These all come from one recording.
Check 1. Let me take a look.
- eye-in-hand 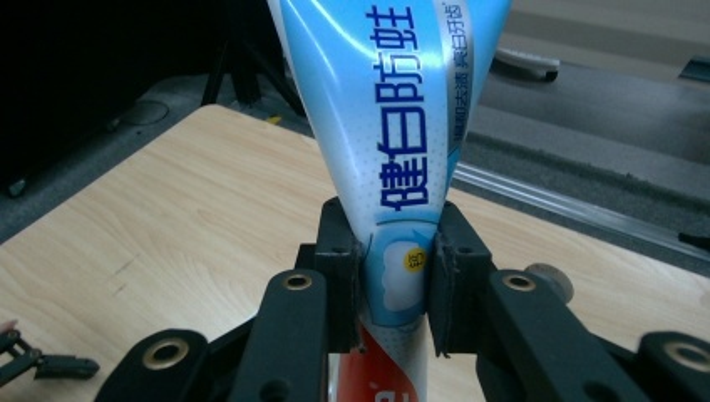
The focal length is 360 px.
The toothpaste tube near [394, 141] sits 3.1 in from the camera.
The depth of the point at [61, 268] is 15.2 in.
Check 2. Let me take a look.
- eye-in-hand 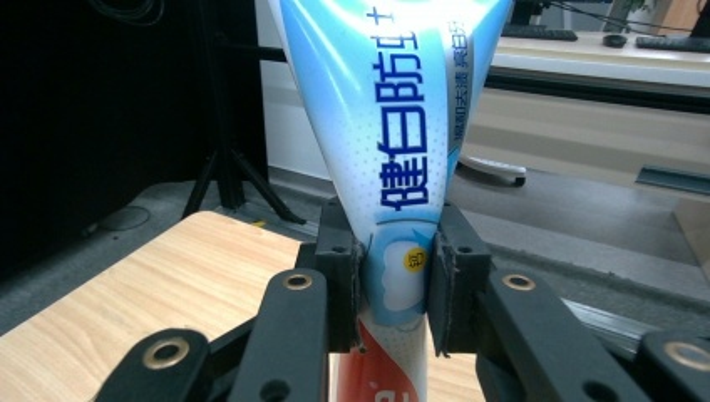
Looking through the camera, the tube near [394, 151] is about 3.1 in away.
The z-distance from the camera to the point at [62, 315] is 15.8 in.
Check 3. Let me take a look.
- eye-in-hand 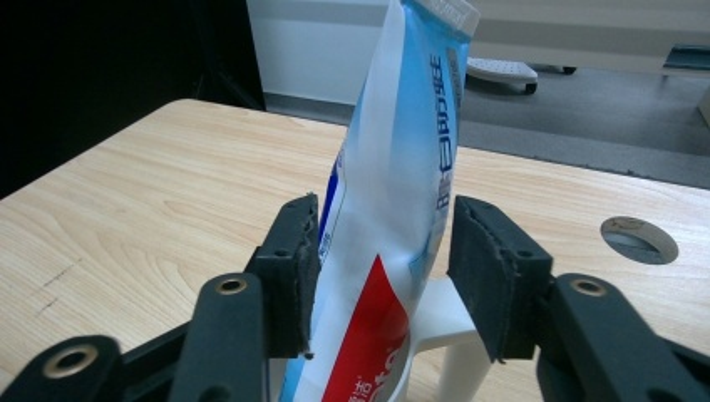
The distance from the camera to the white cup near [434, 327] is 4.9 in.
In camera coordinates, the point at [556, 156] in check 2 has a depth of 52.5 in.
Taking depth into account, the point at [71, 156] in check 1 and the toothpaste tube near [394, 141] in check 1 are 71.1 in apart.
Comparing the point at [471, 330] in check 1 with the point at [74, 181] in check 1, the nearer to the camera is the point at [471, 330] in check 1.
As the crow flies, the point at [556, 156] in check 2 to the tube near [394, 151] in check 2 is 57.7 in.
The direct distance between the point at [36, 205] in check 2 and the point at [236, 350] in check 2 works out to 60.3 in.
